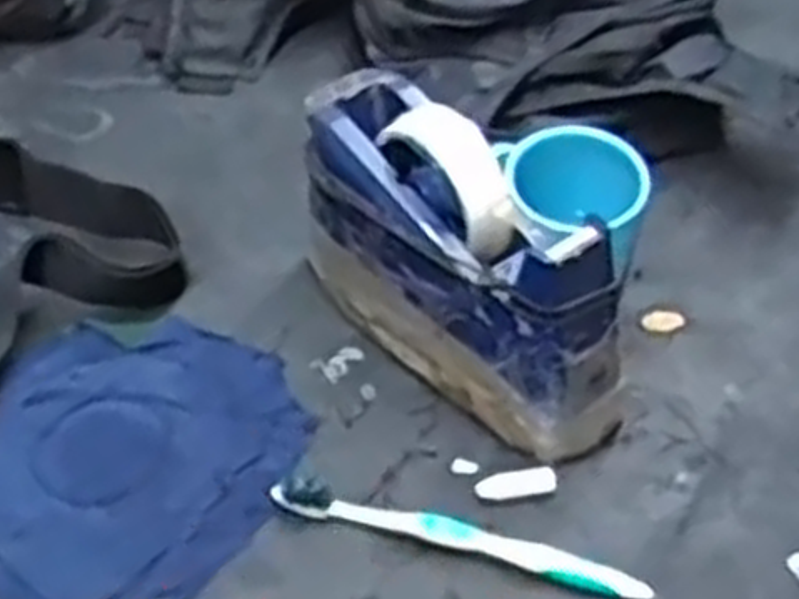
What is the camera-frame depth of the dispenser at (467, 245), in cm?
65.6
